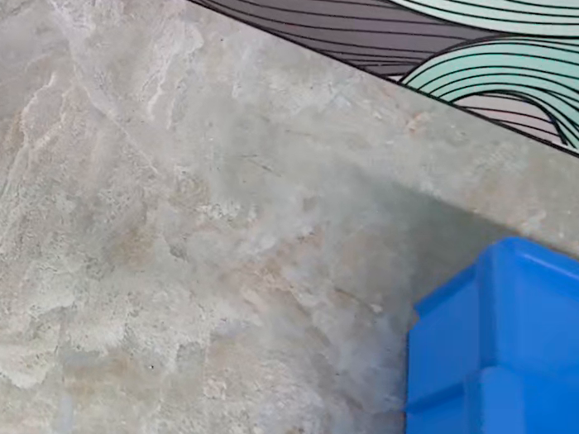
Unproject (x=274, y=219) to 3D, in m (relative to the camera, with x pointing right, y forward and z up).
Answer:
(-0.014, 0.420, -0.002)

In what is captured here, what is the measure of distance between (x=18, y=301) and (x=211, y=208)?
0.149 m

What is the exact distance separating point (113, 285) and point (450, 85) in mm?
378

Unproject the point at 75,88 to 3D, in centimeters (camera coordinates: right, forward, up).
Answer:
(-16.0, 39.7, 9.1)

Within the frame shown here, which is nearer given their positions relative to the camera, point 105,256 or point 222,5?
point 105,256

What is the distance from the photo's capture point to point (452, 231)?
0.485 metres

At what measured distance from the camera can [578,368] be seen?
0.421m

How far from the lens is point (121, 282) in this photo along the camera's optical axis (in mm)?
344

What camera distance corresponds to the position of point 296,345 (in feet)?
1.244

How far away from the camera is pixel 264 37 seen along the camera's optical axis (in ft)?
1.661

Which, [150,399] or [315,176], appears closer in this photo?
[150,399]

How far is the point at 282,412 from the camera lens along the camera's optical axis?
355mm

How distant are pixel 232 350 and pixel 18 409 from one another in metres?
0.133

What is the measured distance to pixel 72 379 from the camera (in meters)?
0.305

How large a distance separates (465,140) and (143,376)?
34.8 centimetres

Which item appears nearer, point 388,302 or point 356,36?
point 388,302

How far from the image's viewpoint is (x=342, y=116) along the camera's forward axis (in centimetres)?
49.8

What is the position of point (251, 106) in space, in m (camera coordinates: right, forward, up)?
(-0.032, 0.463, 0.084)

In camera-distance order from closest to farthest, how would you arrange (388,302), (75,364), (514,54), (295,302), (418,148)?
(75,364), (295,302), (388,302), (418,148), (514,54)

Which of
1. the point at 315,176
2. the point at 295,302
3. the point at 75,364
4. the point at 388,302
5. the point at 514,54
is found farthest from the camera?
the point at 514,54

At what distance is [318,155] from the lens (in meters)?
0.467

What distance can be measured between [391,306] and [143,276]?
17.3 cm

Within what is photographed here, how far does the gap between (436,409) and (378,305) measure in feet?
0.279
